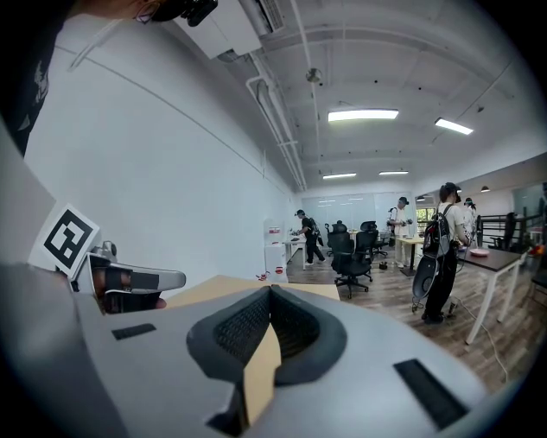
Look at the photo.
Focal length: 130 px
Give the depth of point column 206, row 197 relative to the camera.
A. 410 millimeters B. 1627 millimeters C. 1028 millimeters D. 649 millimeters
C. 1028 millimeters
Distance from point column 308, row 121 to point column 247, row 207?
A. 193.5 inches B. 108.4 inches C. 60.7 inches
B. 108.4 inches
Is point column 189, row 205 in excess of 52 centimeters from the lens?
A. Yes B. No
A. Yes
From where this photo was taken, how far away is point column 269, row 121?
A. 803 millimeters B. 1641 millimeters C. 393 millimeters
B. 1641 millimeters
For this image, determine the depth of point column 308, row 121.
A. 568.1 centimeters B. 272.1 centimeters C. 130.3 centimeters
B. 272.1 centimeters
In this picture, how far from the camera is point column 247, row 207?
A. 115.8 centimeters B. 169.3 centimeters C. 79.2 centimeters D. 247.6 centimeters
B. 169.3 centimeters
